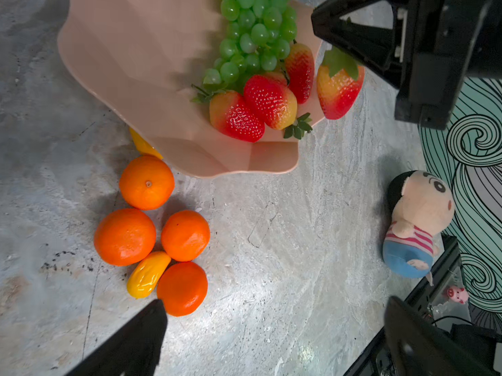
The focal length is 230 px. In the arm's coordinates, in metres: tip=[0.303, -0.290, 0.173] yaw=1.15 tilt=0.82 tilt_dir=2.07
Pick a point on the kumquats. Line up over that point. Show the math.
Kumquats: at (183, 289)
Where the gripper would land: (191, 258)
Error right in the image ≈ -0.005 m
Error up in the image ≈ -0.023 m
Image right, in the arm's axes = (cos(yaw), sin(yaw)) = (cos(1.15), sin(1.15)) = (0.408, 0.913)
Image up, in the arm's axes = (-sin(yaw), cos(yaw)) = (-0.913, 0.408)
Move = error right · image right + error up · image up = -0.005 · (0.408, 0.913) + (-0.023) · (-0.913, 0.408) = (0.019, -0.014) m
New position = tip + move = (0.303, -0.290) + (0.019, -0.014) = (0.322, -0.304) m
Length of the move = √(0.019² + (-0.014)²) = 0.024 m
Lined up already (within 0.02 m)? 0.024 ≥ 0.02, so no
